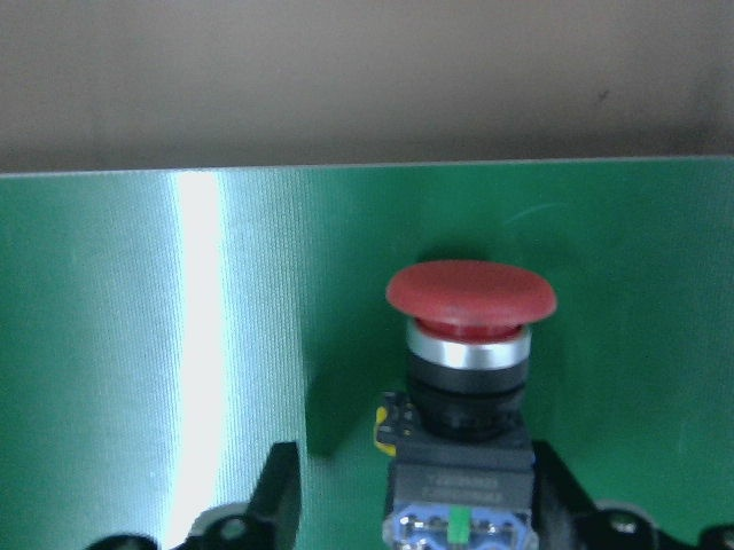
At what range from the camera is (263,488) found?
12.6cm

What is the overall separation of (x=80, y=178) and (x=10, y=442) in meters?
0.089

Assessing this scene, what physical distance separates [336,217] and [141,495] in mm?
108

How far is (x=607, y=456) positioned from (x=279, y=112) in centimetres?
16.8

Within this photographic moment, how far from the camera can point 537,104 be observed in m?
0.205

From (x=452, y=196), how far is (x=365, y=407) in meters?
0.066

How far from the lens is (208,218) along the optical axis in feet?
0.499

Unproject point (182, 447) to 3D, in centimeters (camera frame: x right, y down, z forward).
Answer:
(-5.7, 5.3, 16.4)

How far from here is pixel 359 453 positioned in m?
0.160

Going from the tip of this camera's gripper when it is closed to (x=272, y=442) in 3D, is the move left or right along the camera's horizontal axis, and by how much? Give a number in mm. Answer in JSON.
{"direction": "left", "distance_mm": 41}

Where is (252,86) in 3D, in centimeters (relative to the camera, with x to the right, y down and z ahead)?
(-4.6, -7.5, 21.3)

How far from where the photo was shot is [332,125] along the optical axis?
0.698 feet

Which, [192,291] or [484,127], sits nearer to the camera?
[192,291]

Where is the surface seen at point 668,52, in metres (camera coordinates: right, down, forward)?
(0.111, -0.083, 0.198)

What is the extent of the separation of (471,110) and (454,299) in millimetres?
108

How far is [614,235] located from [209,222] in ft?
0.367

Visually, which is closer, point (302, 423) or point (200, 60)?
point (302, 423)

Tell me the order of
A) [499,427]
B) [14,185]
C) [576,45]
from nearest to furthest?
[499,427], [14,185], [576,45]

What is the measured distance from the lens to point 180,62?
0.700ft

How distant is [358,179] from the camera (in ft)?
0.481

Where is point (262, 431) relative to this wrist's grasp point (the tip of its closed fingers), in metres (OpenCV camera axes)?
(-0.044, -0.010, 0.001)

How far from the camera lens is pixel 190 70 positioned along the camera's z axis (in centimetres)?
21.4

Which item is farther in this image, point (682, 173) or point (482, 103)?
point (482, 103)

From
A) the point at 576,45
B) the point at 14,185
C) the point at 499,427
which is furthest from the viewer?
the point at 576,45

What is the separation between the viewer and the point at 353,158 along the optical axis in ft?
0.702

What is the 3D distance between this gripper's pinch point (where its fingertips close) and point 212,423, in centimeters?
6.1

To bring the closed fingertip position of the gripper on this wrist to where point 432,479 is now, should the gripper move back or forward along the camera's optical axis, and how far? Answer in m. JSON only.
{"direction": "back", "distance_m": 0.031}
